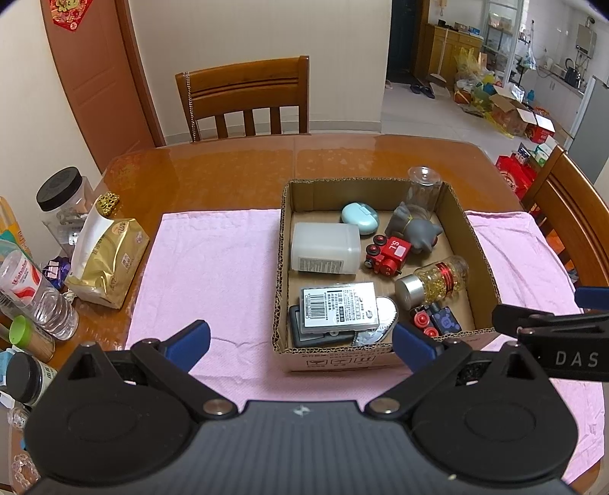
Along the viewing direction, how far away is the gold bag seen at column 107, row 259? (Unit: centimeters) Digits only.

33.1

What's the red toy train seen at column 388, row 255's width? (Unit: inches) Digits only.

2.0

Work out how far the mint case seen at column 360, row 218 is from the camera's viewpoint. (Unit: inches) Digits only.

15.4

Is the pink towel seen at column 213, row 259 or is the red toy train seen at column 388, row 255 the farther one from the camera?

pink towel

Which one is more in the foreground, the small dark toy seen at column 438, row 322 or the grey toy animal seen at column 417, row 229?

small dark toy

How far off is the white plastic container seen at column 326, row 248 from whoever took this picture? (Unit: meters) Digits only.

0.329

